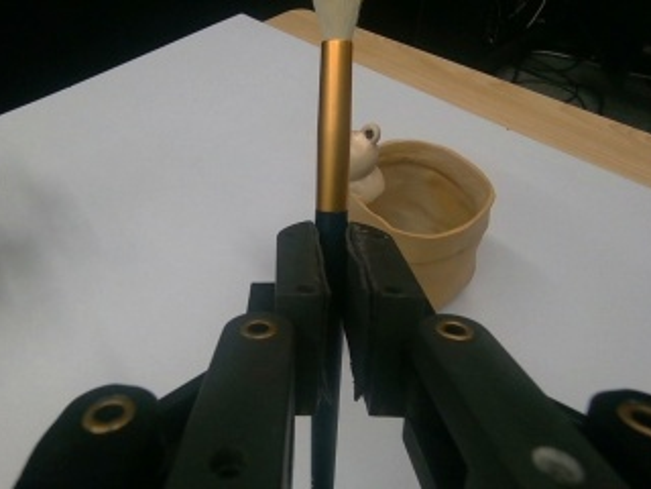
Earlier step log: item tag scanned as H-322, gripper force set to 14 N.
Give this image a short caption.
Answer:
Gripper holding a paintbrush near a pot
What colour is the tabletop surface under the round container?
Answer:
White
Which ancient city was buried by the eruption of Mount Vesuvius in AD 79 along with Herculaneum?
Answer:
Pompeii
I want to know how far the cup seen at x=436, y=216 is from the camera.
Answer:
approx. 27.9 cm
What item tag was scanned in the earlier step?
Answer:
H-322
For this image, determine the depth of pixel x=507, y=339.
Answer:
approx. 25.7 cm
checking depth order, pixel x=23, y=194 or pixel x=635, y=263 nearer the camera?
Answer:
pixel x=635, y=263
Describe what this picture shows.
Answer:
A black robot gripper holds a paintbrush upright in front of a tan pot with a small animal figure on its rim, on a white surface.
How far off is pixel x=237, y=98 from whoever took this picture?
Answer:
approx. 44.9 cm
